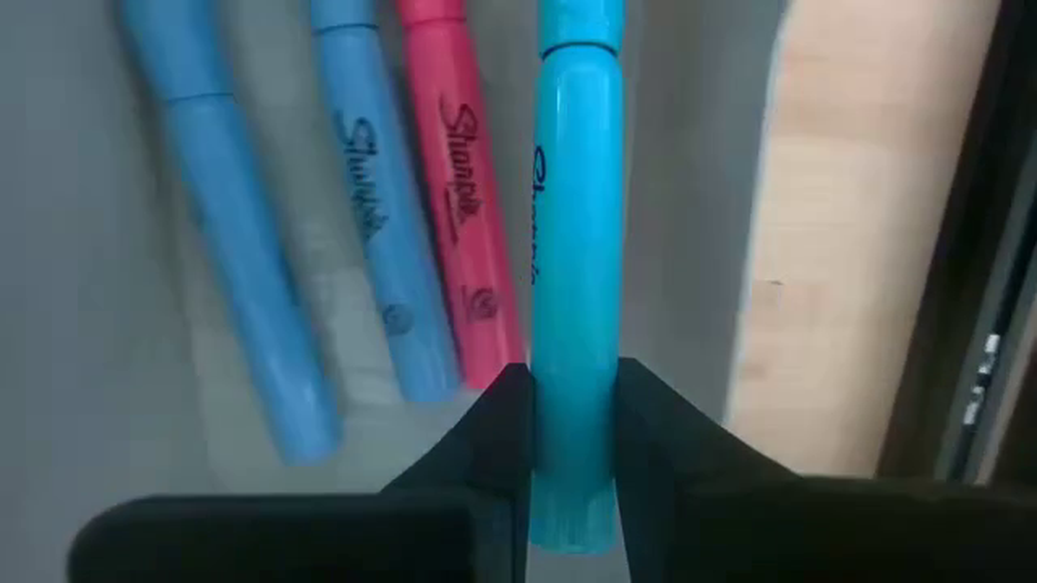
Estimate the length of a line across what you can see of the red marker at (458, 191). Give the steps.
Actual size ≈ 1.7 cm
Edges: (429, 196), (495, 185)
Size in pixels = √((495 - 429)² + (196 - 185)²) = 67 px
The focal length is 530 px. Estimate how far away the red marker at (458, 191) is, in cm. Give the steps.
Distance = focal length × actual size / size in pixels = 530 × 1.7 / 67 = 13.4 cm
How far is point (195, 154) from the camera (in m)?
0.124
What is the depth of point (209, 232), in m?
0.128
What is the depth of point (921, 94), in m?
0.162
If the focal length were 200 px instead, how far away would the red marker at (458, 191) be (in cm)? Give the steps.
Distance = focal length × actual size / size in pixels = 200 × 1.7 / 67 = 5.1 cm
